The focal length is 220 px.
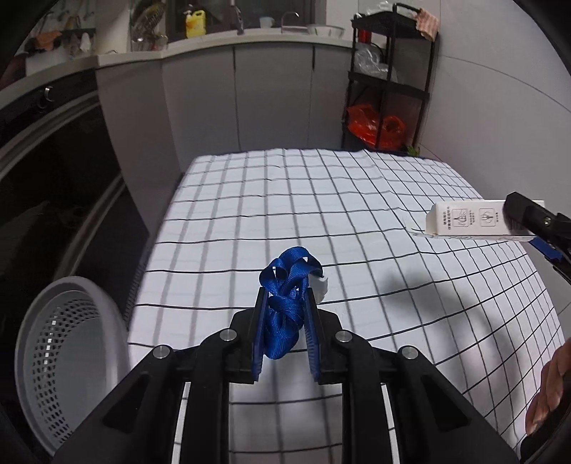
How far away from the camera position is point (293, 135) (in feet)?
3.33

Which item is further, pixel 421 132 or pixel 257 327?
pixel 421 132

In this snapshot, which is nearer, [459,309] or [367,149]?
[459,309]

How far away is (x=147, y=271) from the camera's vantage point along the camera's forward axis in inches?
9.06

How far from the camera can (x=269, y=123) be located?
963 millimetres

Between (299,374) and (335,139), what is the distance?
112.0 cm

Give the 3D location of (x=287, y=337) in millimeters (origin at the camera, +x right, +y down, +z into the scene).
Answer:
(1, 51, 106)

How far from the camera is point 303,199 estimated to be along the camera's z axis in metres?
0.33

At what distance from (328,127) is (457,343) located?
1.08 m

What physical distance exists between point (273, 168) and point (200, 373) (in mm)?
383

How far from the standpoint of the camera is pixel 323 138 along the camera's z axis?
3.416 ft

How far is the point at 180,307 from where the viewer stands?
0.20 meters

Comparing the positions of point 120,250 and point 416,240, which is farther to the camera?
point 120,250

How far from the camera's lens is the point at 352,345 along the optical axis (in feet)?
0.24

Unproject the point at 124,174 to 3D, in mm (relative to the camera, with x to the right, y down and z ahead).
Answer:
(-531, -211, 552)

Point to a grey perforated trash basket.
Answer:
(68, 353)

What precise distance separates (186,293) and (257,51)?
1.00 meters

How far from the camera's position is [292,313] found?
110 mm

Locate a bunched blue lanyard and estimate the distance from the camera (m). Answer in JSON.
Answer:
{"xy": [284, 303], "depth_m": 0.112}

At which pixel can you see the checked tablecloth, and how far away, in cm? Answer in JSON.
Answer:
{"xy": [321, 200], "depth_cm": 33.3}

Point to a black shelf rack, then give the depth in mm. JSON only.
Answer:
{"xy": [389, 82], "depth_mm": 527}
